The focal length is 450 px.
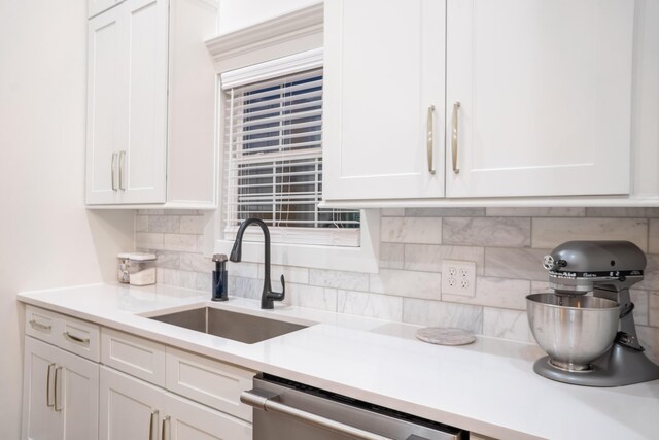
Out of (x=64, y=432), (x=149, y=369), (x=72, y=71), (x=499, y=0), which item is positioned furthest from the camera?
(x=72, y=71)

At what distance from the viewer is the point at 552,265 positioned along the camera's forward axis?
108 centimetres

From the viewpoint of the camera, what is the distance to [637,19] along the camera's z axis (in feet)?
3.28

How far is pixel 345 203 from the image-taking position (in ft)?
4.88

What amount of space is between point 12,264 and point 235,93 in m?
1.40

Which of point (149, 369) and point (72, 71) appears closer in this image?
point (149, 369)

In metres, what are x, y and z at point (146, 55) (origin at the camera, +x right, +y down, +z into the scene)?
(-0.89, -0.80, 2.18)

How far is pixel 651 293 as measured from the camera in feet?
4.09

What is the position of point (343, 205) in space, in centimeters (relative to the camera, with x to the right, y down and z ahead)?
(5, -5, 149)

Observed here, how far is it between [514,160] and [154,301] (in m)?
1.69

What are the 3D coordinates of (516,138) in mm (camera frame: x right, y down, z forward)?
(482, -210, 1156)

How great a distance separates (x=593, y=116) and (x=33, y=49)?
2564mm

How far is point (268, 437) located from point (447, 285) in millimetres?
782

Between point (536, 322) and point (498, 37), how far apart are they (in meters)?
0.74

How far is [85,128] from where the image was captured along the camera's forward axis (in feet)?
8.30

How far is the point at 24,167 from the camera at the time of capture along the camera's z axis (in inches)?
90.0

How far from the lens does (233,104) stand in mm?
2328

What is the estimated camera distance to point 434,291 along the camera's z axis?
5.37 feet

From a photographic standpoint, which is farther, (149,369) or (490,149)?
(149,369)

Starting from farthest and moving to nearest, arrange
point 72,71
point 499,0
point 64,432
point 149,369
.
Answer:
point 72,71
point 64,432
point 149,369
point 499,0

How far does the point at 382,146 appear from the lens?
1395 mm

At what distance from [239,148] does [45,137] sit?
40.6 inches

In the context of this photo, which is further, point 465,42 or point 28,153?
point 28,153
